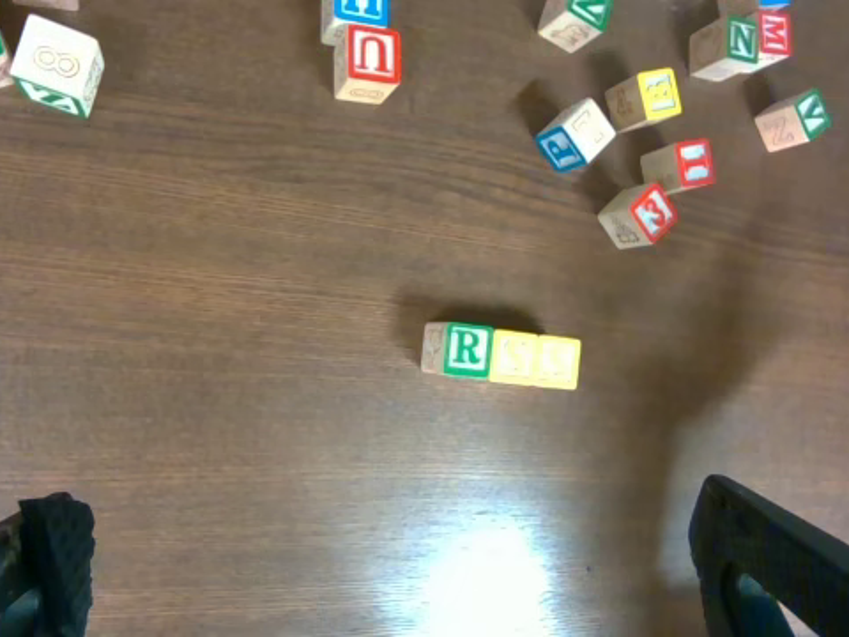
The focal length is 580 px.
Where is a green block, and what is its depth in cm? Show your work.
Location: (469, 337)
Endpoints: (465, 378), (471, 325)
Size in pixels = sqrt((471 - 465)^2 + (378 - 325)^2) = 53 px
Physical size ≈ 3.0 cm
Depth = focal length * physical size / size in pixels = 580 * 3.0 / 53 = 32.8 cm
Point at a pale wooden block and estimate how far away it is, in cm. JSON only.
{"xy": [367, 53], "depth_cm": 30.8}
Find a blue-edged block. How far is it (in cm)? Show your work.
Location: (556, 144)
Endpoints: (546, 131), (572, 169)
Size in pixels = sqrt((572 - 546)^2 + (169 - 131)^2) = 46 px
Physical size ≈ 3.0 cm
Depth = focal length * physical size / size in pixels = 580 * 3.0 / 46 = 37.8 cm
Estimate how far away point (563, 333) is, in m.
0.38
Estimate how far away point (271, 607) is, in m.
0.32
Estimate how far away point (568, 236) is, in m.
0.39
